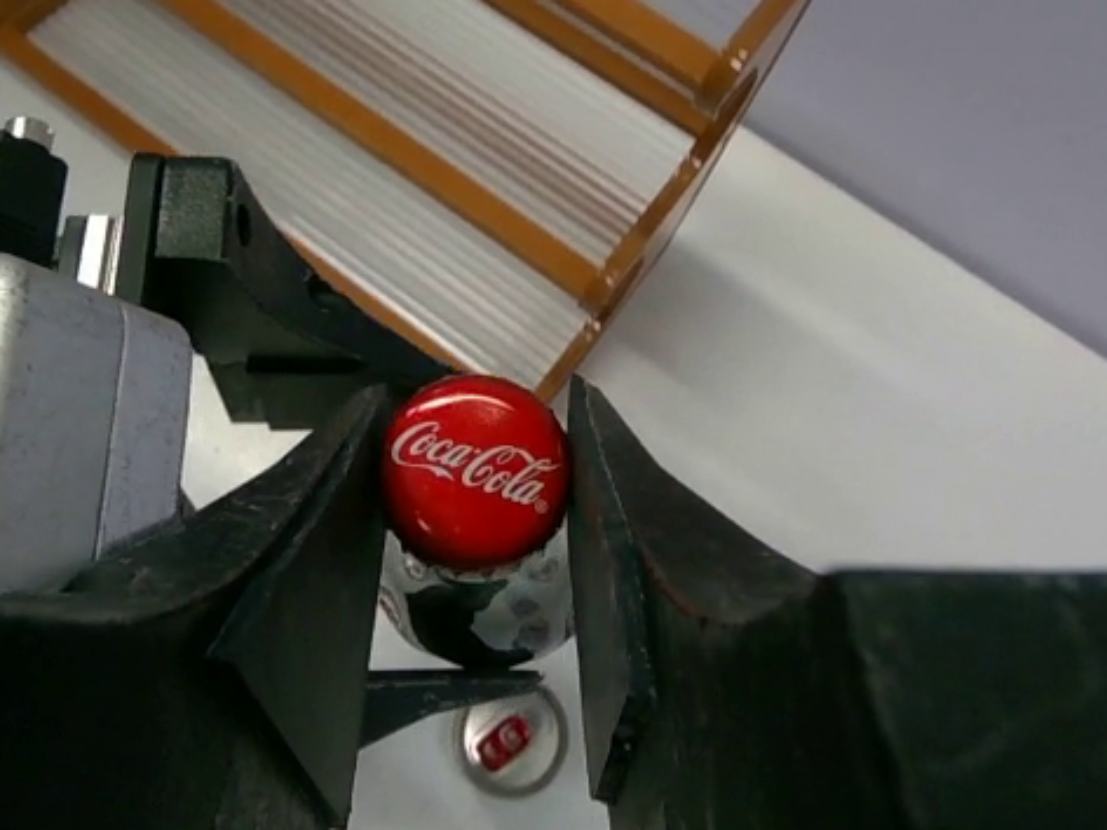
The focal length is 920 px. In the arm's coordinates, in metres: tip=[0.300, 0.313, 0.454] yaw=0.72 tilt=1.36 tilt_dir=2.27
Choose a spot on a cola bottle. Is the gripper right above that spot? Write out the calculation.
Cola bottle: at (456, 446)
Going straight down, the gripper lands at: (433, 668)
Gap right in the picture ≈ -0.003 m
Gap up in the picture ≈ -0.013 m, ignoring height (the point only appears above the landing spot because of the viewpoint)
Picture right, in the arm's axes = (cos(yaw), sin(yaw)) = (cos(0.72), sin(0.72)) = (0.752, 0.659)
Picture up, in the arm's axes = (-sin(yaw), cos(yaw)) = (-0.659, 0.752)
Move = gap right × picture right + gap up × picture up = -0.003 × (0.752, 0.659) + (-0.013) × (-0.659, 0.752) = (0.006, -0.012) m
Goal = tip + move = (0.300, 0.313) + (0.006, -0.012) = (0.306, 0.301) m
Distance to move = √(0.006² + (-0.012)²) = 0.013 m
Lined up (within 0.02 m)? 0.013 < 0.02, so yes
